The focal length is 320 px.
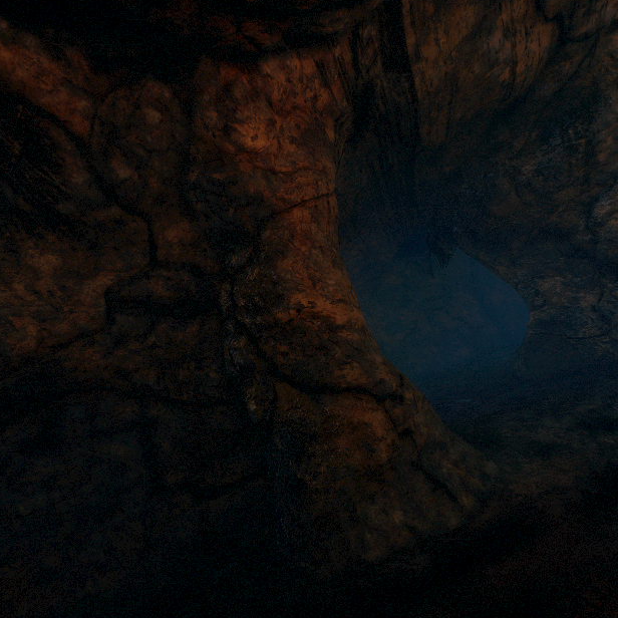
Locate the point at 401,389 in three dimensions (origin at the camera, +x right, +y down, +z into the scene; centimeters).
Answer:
(99, 86, 340)

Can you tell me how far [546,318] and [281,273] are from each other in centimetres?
708

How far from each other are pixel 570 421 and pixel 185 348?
4.88 meters

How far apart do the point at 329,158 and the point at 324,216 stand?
787 millimetres

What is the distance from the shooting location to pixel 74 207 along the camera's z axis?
331 cm

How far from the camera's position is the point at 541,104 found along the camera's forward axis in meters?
4.92

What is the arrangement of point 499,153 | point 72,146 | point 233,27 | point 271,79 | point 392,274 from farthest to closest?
point 392,274
point 499,153
point 271,79
point 72,146
point 233,27

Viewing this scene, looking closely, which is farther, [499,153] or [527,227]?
[527,227]

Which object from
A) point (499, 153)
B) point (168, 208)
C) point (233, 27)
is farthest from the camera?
point (499, 153)

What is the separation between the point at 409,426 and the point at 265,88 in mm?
3808

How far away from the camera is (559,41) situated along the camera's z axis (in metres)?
4.20

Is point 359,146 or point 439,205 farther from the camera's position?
point 439,205

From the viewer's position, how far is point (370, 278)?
12.4 metres

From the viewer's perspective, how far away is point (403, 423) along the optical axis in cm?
319

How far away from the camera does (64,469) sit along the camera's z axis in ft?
11.0

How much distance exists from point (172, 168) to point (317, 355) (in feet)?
8.96

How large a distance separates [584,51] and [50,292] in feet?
23.9

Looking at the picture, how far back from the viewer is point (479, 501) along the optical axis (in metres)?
3.07

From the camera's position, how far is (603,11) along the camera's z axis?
394 centimetres

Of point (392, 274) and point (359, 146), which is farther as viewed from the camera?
point (392, 274)

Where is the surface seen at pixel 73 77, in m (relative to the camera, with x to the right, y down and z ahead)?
(-2.19, -2.16, 3.01)

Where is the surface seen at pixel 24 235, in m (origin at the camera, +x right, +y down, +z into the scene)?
(-2.90, -0.76, 3.32)

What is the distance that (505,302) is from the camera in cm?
1374
